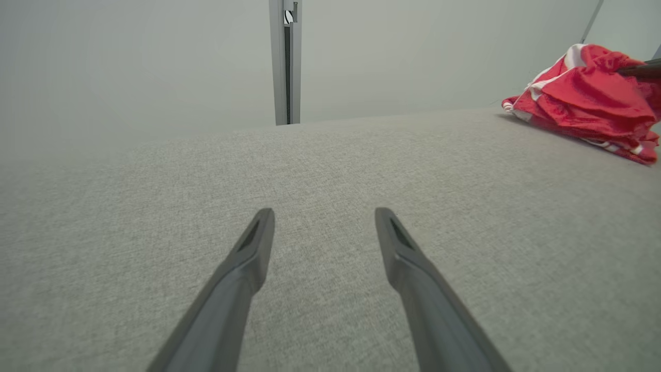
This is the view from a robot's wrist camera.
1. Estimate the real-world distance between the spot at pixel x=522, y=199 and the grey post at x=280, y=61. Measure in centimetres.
55.6 cm
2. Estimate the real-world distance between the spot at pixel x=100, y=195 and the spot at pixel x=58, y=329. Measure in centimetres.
10.7 cm
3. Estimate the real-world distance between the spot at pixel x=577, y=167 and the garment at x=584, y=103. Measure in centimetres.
15.2 cm
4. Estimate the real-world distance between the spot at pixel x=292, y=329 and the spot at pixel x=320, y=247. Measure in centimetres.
4.7 cm
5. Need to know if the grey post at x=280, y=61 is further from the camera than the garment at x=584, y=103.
Yes
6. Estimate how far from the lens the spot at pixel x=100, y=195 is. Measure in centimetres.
17.6 cm
